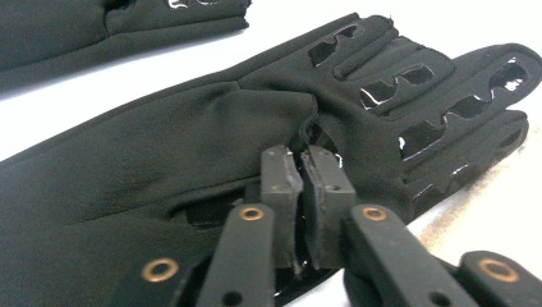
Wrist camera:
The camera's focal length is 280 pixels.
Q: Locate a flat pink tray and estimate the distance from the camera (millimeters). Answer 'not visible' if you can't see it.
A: not visible
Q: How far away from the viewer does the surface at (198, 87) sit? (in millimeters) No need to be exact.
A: 120 mm
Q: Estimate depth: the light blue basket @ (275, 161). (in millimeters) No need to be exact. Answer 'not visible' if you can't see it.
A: not visible
